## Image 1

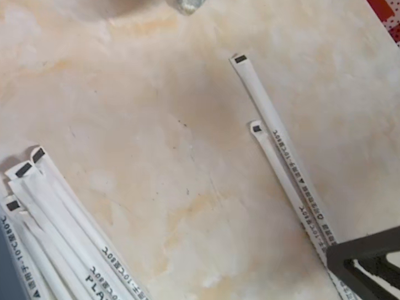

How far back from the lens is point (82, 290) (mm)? 194
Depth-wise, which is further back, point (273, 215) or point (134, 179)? point (273, 215)
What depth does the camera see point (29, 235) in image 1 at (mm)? 186
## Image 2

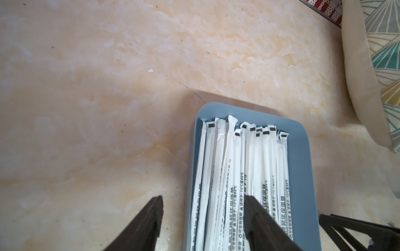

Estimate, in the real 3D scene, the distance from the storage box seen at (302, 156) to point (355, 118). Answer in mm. 270
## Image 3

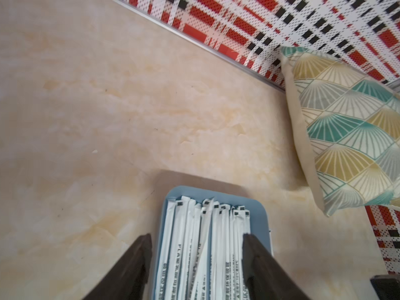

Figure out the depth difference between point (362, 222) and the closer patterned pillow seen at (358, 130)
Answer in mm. 186
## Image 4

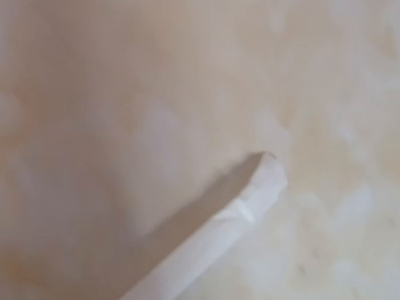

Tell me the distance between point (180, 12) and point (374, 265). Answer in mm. 111
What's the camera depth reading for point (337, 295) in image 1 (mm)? 312
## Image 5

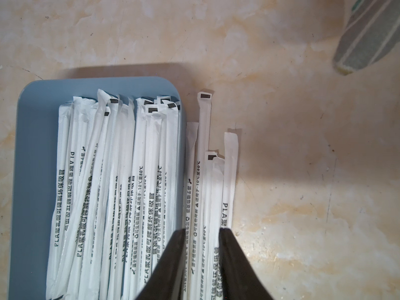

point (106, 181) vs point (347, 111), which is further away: point (106, 181)
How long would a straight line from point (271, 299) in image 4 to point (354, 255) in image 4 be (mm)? 38
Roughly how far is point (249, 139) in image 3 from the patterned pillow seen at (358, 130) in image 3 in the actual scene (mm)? 211
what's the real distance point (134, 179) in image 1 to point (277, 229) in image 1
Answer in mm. 117
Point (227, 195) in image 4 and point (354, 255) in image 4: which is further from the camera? point (354, 255) in image 4
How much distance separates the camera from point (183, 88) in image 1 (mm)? 300
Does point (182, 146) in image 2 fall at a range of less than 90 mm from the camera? No.
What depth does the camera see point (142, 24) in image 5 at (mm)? 205
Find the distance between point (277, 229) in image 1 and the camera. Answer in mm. 302
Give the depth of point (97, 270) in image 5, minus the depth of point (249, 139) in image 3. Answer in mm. -203
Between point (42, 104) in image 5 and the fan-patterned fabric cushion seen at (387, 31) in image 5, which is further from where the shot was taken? point (42, 104) in image 5
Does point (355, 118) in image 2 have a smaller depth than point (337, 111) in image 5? No.
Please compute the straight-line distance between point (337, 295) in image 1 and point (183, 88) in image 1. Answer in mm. 179
